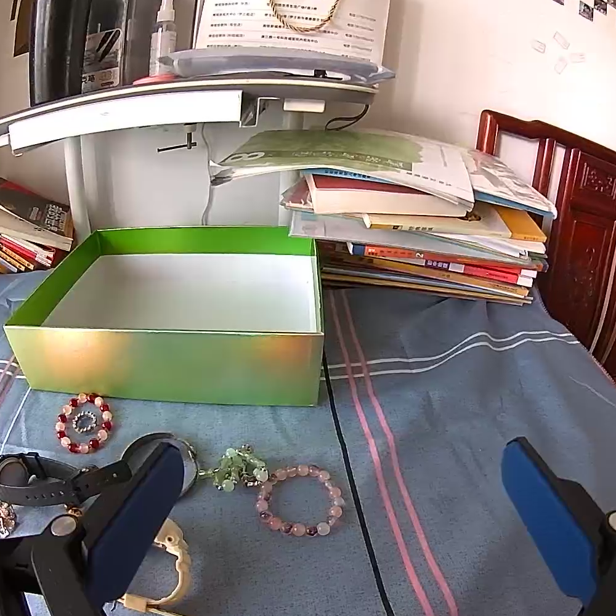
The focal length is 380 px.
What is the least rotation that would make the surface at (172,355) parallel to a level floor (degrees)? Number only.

89

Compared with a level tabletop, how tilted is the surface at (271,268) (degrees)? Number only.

63

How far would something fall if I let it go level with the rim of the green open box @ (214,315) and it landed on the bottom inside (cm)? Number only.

6.7

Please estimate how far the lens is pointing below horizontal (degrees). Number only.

33

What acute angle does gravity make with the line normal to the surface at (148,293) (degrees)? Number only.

2

